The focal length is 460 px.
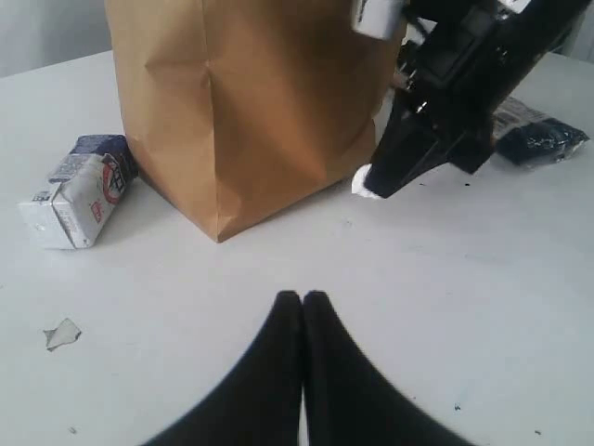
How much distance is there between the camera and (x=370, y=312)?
12.34 inches

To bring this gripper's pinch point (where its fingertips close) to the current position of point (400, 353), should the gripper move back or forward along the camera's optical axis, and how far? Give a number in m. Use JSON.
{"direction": "forward", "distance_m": 0.168}

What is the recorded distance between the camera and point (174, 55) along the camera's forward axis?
0.288 m

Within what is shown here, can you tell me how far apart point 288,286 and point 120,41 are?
20.8 cm

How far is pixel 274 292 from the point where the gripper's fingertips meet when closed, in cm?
21.2

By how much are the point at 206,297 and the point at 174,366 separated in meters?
0.055

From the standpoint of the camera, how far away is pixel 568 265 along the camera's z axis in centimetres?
35.0

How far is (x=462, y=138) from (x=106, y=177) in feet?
0.904

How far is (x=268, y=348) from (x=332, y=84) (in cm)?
28.2

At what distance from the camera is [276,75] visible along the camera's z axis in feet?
1.003

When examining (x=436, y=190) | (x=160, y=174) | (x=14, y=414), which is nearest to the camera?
(x=14, y=414)

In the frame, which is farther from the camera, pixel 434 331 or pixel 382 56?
pixel 382 56

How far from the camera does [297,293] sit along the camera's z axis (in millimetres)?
324

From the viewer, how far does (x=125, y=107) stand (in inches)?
13.92

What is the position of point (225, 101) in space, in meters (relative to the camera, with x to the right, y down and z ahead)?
(-0.047, -0.068, 0.307)

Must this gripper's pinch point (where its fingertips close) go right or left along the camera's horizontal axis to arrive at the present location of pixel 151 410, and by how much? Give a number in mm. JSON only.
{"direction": "left", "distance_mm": 82}

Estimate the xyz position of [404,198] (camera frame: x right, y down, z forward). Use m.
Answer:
(0.099, -0.004, 0.418)

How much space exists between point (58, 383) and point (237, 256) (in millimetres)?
141

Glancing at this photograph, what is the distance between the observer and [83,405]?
0.858 ft

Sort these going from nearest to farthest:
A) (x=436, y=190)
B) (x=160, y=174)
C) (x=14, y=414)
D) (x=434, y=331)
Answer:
(x=14, y=414), (x=434, y=331), (x=160, y=174), (x=436, y=190)

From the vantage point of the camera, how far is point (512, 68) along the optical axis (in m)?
0.271

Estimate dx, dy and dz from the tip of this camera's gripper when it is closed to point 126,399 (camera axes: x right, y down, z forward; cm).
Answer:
(-9.8, 8.0, 14.5)

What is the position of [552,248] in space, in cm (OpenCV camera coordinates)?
(20.3, 3.6, 36.5)

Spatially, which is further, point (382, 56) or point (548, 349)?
point (382, 56)

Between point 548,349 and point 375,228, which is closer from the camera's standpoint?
point 548,349

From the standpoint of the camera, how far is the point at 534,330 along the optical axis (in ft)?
0.991

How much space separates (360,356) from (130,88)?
0.300 metres
